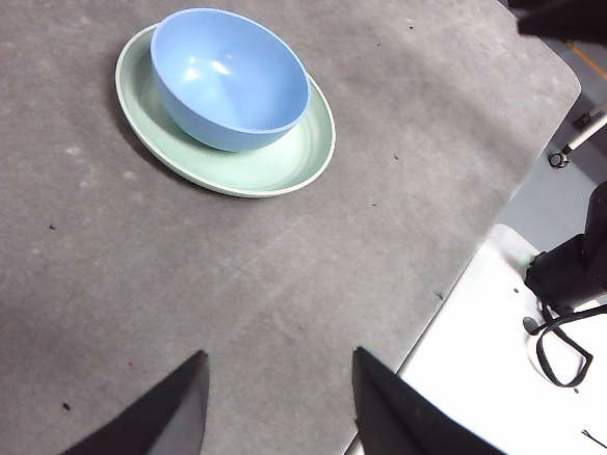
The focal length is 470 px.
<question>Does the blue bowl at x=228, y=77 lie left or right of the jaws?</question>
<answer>left</answer>
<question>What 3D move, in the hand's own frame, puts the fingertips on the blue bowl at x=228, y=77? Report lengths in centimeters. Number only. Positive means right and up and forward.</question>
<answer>[-5.2, 6.7, 37.3]</answer>
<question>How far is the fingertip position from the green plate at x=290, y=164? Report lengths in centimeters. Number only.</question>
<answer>33.4</answer>
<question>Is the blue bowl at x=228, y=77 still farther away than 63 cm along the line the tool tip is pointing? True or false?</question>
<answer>false</answer>
